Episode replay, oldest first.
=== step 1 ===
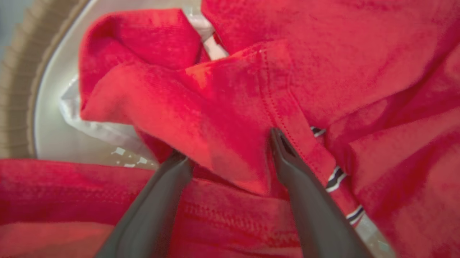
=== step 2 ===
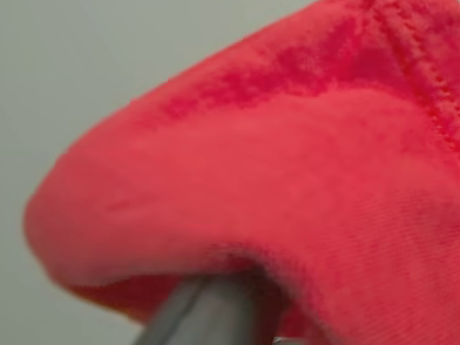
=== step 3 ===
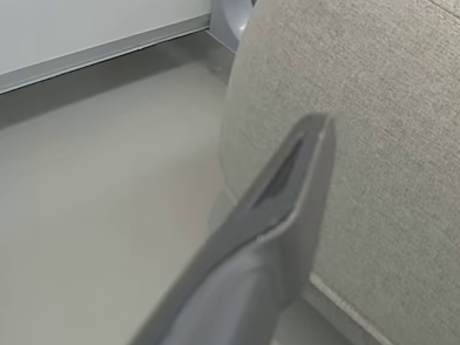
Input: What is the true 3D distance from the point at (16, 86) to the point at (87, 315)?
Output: 22.2 cm
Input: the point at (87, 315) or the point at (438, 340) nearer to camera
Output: The point at (438, 340)
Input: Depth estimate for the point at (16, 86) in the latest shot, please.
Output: 59.7 cm
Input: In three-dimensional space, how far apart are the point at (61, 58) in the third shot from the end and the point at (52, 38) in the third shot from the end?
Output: 0.8 cm
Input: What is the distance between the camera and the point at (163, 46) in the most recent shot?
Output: 76.0 cm
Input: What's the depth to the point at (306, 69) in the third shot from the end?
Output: 9.7 cm
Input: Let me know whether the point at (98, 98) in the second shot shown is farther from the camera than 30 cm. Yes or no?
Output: Yes
